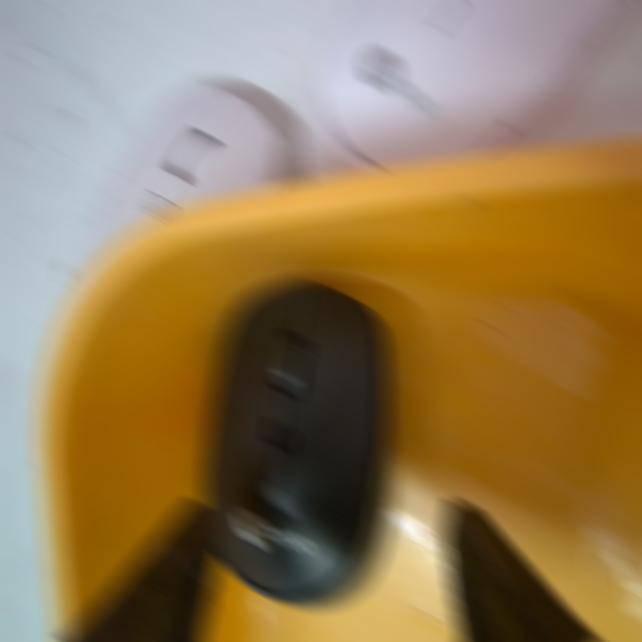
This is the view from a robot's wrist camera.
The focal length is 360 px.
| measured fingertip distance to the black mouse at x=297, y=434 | 1.0 in. |
